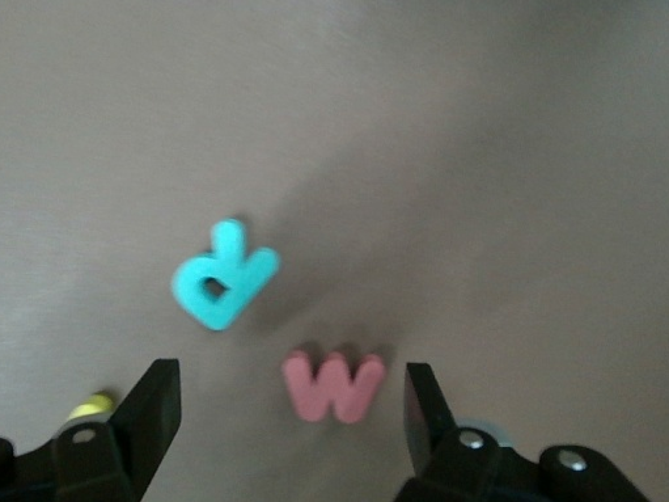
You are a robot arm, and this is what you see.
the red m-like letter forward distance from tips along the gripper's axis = 0.019 meters
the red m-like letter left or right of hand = right
